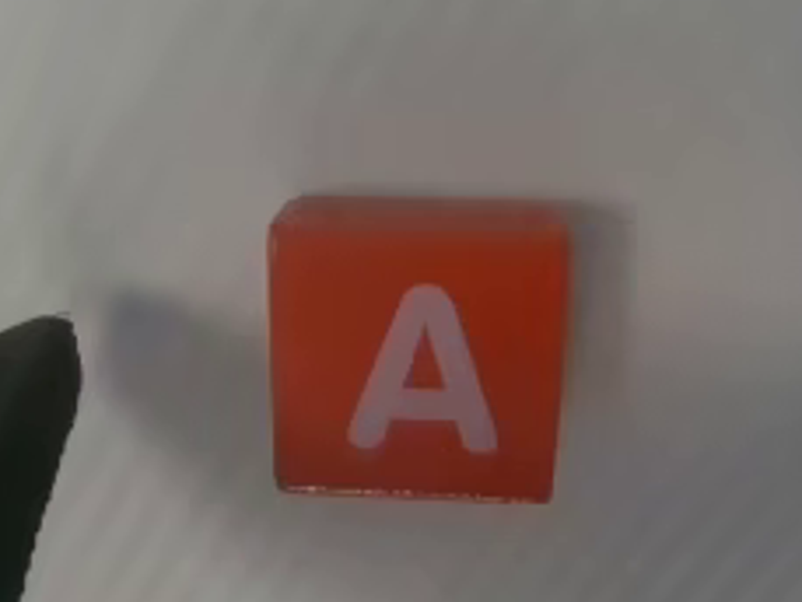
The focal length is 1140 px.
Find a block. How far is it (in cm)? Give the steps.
Location: (418, 285)
Edge pixels: (271, 344), (565, 353)
Apparent size = sqrt((565 - 271)^2 + (353 - 344)^2) = 294 px
Real size ≈ 3.0 cm
Distance = focal length * real size / apparent size = 1140 * 3.0 / 294 = 11.6 cm
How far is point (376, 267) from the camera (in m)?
0.113
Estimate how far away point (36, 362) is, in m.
0.116
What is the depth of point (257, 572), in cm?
14.5
